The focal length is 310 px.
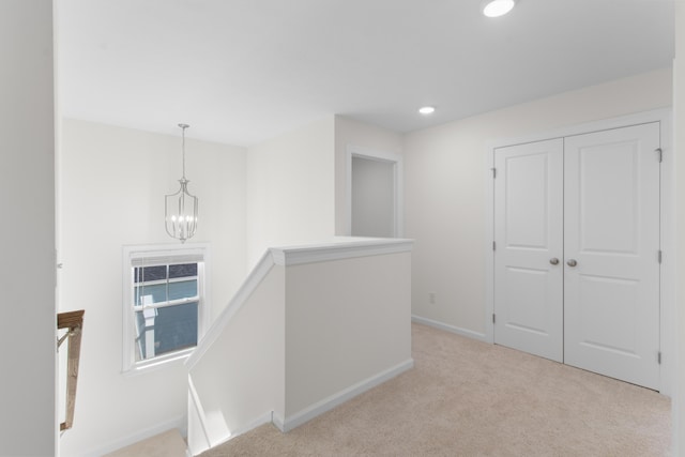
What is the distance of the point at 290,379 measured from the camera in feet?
6.16

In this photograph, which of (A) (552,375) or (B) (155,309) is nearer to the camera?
(A) (552,375)

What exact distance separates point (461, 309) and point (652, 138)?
2.17 m

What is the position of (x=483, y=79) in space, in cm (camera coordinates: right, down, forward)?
(112, -119, 250)

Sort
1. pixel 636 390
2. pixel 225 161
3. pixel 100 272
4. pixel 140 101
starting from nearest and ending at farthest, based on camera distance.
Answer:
pixel 636 390 → pixel 140 101 → pixel 100 272 → pixel 225 161

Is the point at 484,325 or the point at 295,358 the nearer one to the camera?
the point at 295,358

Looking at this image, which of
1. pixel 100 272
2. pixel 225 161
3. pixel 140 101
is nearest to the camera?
pixel 140 101

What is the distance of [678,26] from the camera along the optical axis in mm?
816

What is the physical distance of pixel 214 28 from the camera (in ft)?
6.08

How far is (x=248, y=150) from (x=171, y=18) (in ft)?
10.5

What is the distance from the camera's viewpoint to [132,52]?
6.95 ft

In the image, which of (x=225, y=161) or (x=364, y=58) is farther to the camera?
(x=225, y=161)

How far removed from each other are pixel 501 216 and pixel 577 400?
163 centimetres

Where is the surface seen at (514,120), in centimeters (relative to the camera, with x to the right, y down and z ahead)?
(167, -105, 305)

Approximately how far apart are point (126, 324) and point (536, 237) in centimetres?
470

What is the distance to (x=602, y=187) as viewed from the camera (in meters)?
2.56

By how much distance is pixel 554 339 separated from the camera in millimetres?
2830

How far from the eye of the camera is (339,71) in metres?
2.37

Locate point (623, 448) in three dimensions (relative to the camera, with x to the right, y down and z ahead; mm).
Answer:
(1563, 1227, 1744)

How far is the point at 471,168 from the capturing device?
3.37 m

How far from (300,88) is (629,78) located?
8.53 ft

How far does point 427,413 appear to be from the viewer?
2.04m

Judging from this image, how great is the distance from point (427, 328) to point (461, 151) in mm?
2067
